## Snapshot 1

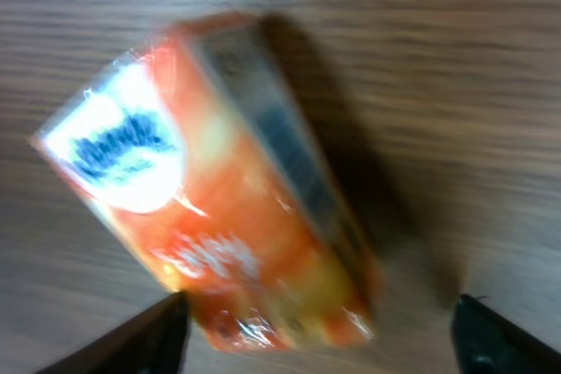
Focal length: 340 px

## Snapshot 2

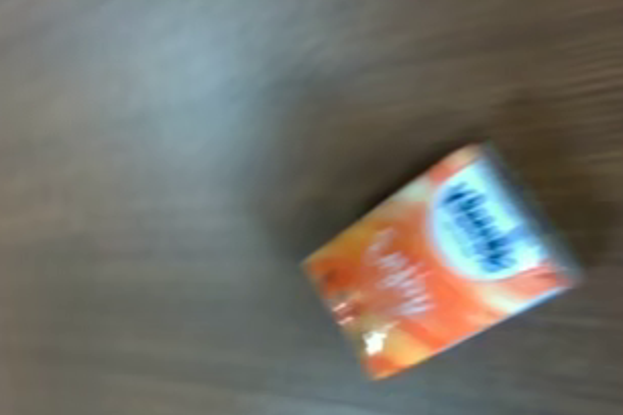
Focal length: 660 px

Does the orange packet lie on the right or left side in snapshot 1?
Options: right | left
left
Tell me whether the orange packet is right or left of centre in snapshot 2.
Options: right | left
right
